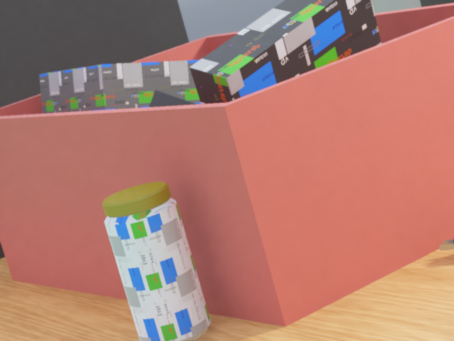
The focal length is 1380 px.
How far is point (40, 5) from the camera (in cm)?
198.5
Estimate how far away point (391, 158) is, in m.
1.39
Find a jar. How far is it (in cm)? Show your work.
Position in the image: (155, 263)
Opposite edges: (120, 275), (190, 255)
Size in pixels = √((190 − 120)² + (275 − 255)²) = 73 px
Real size ≈ 7.1 cm
Distance = focal length × real size / size in pixels = 1380 × 7.1 / 73 = 134.2 cm
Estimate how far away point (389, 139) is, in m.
1.38
